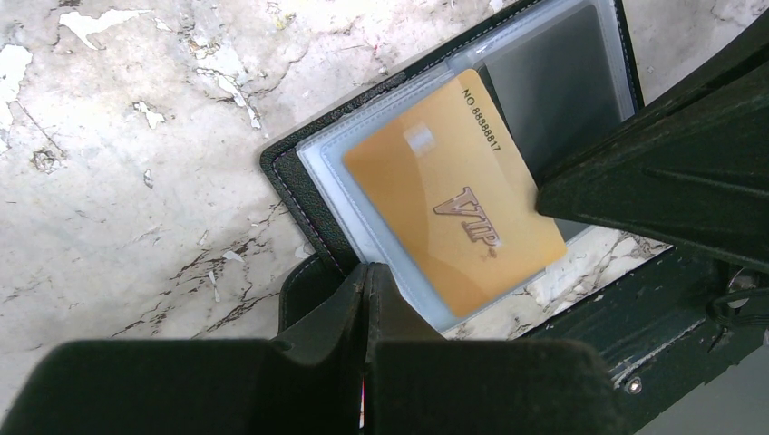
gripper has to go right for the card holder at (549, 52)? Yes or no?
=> Yes.
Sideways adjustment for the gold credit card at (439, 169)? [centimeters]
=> About 2.6 cm right, I think.
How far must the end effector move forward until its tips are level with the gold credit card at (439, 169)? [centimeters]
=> About 2.3 cm, forward only.
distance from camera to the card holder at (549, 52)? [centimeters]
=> About 14.6 cm.
